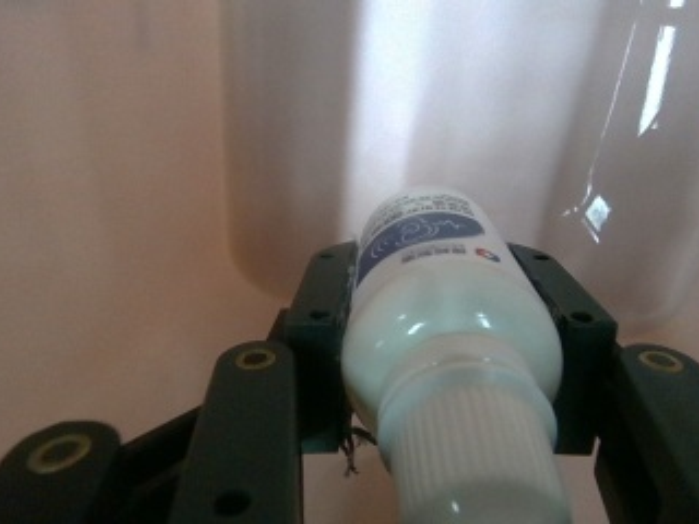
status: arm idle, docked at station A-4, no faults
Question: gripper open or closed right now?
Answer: It's partly closed, with its fingers on either side of an object.

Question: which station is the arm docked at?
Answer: Station A-4

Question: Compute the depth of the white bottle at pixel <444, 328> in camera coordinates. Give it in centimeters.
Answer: The estimated depth of the white bottle at pixel <444, 328> from the camera is 6.7 cm.

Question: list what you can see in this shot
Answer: A black two-fingered gripper, a white labelled bottle, and a shiny pale surface behind them.

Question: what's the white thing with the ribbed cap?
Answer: It's a white plastic bottle with a printed label.

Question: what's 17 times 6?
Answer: 102

